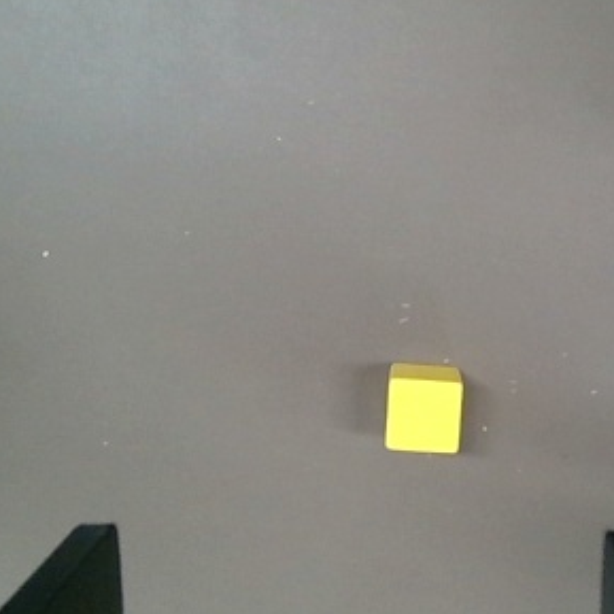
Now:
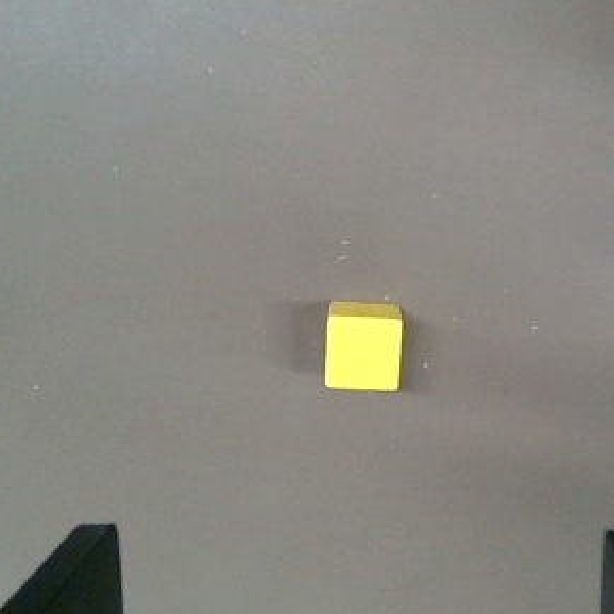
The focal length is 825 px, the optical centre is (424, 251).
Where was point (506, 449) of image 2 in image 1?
[566, 515]
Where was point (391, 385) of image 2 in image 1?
[451, 448]
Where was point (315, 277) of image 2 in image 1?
[376, 339]
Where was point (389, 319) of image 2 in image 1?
[450, 382]
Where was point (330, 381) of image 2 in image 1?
[390, 443]
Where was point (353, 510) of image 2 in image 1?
[412, 574]
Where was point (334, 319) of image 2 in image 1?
[395, 382]
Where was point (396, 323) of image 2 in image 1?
[456, 386]
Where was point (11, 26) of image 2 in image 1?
[94, 99]
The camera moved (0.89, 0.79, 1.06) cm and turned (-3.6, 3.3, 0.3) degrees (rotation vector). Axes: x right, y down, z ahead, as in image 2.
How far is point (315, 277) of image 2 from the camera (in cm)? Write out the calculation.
Same point in image 1: (376, 339)
Lens distortion: small
With the camera's turn undone = (376, 339) rotated by (3.6, -3.3, -0.3) degrees = (329, 288)
Parallax in x = 329 − 315 = 14 px
Pixels from centre = 329 − 424 = -95 px
Depth = (focal length × move right − pixels from centre × move ahead) / parallax = (825 × 0.89 − (-95) × 1.06) / 14 = (734.25 − (-100.7)) / 14 = 834.95 / 14 = 59.6 cm
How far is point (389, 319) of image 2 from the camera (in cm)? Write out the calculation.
Same point in image 1: (450, 382)
Lens distortion: small
With the camera's turn undone = (450, 382) rotated by (3.6, -3.3, -0.3) degrees = (403, 329)
Parallax in x = 403 − 389 = 14 px
Pixels from centre = 403 − 424 = -21 px
Depth = (focal length × move right − pixels from centre × move ahead) / parallax = (825 × 0.89 − (-21) × 1.06) / 14 = (734.25 − (-22.26)) / 14 = 756.51 / 14 = 54.0 cm
